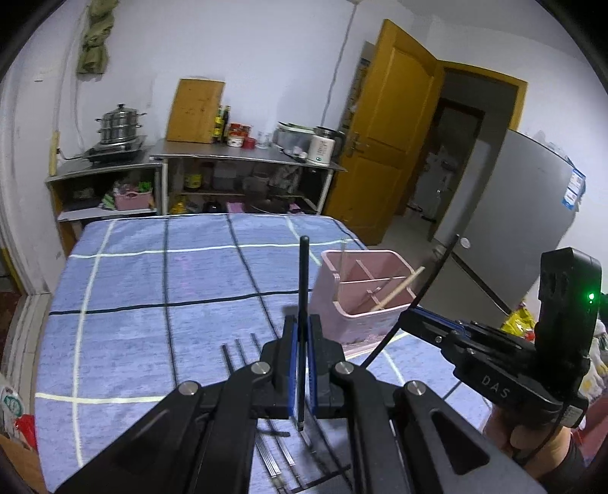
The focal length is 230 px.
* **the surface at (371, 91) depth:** 122.3 cm
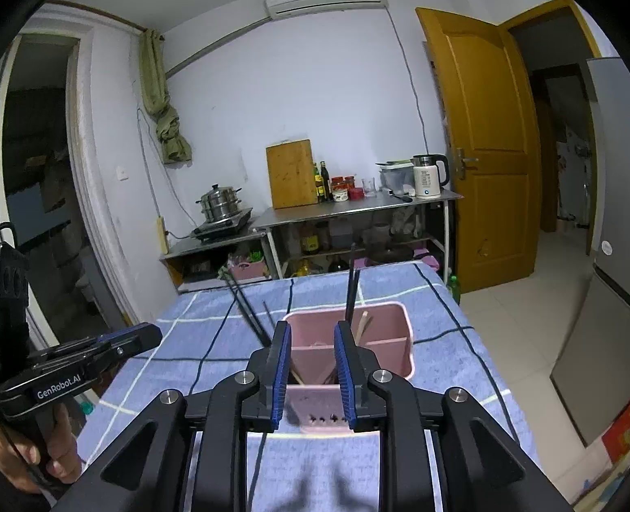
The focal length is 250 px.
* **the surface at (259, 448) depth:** 25.4 cm
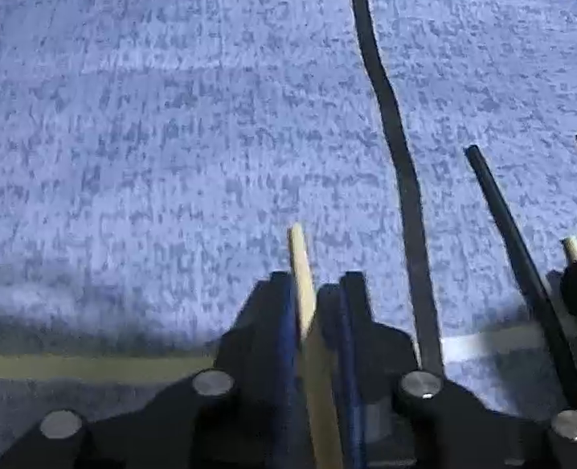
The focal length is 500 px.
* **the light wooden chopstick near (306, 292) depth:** 12.9 cm
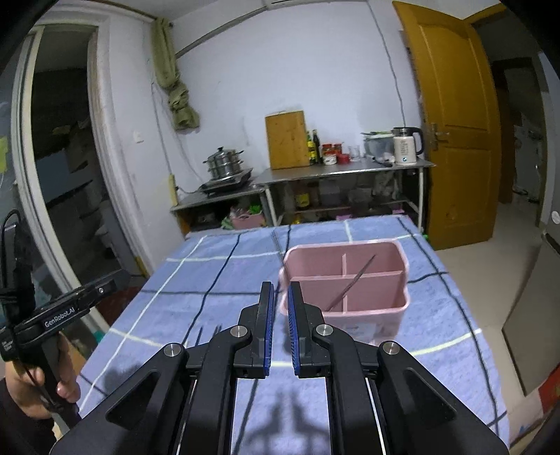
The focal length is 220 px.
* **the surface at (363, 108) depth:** 134.7 cm
